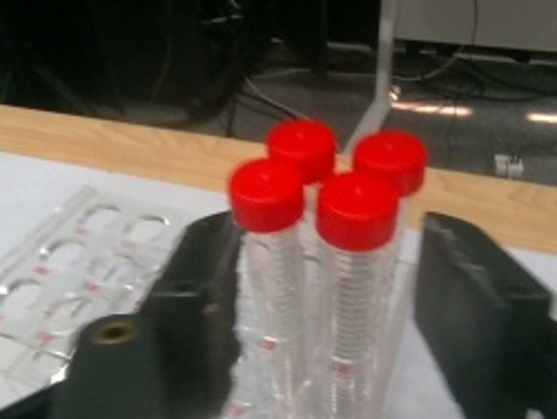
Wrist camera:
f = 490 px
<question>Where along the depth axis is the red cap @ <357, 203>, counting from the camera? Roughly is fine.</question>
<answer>12 cm.</answer>
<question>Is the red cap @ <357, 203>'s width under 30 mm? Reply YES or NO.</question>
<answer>YES.</answer>
